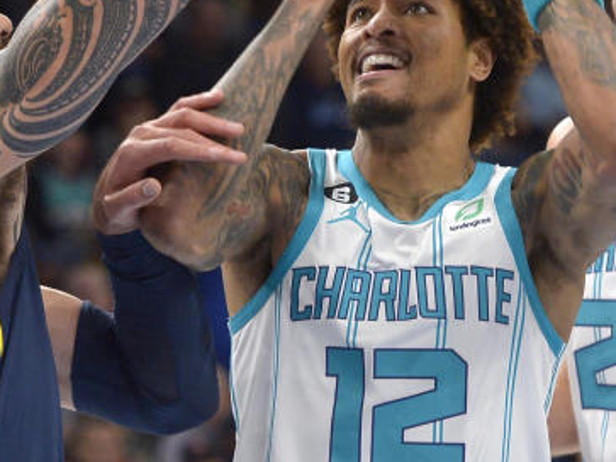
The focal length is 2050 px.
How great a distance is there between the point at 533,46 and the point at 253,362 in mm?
1136

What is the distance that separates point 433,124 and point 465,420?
2.33ft

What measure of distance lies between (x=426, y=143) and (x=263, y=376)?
644mm

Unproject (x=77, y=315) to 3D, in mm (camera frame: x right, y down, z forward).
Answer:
(-501, 183, 4473)

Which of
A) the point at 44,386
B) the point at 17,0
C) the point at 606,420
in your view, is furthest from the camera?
the point at 17,0

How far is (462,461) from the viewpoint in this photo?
4.17 meters

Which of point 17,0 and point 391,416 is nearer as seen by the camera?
point 391,416

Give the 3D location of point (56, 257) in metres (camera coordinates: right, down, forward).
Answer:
(-1.56, 0.16, 12.83)

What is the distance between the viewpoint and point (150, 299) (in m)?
4.31

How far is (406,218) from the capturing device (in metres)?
4.41

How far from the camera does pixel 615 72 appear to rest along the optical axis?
4115 millimetres

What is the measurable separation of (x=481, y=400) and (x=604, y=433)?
0.62 metres

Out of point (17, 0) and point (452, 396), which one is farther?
point (17, 0)

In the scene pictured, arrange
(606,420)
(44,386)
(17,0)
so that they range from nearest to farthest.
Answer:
(44,386), (606,420), (17,0)

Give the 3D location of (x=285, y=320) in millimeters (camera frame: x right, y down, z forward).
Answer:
(-46, 187, 4314)

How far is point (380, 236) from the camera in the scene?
171 inches

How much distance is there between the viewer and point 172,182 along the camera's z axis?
163 inches

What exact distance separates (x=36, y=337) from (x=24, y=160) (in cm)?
35

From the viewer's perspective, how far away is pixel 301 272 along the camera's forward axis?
4324mm

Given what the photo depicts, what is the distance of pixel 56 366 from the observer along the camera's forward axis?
4.34 m

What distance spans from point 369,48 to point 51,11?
108 centimetres

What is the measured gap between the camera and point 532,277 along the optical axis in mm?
4312
